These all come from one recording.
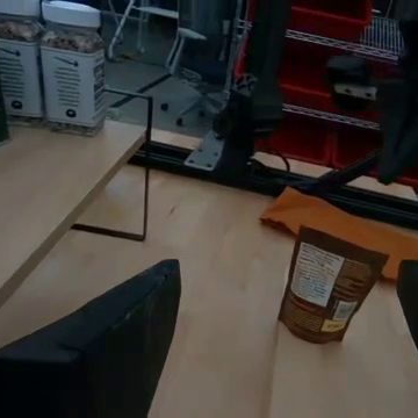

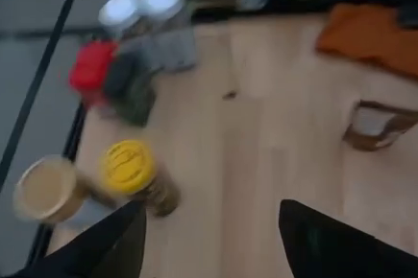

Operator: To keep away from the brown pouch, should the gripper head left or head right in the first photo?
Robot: Left
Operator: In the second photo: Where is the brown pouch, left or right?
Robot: Right
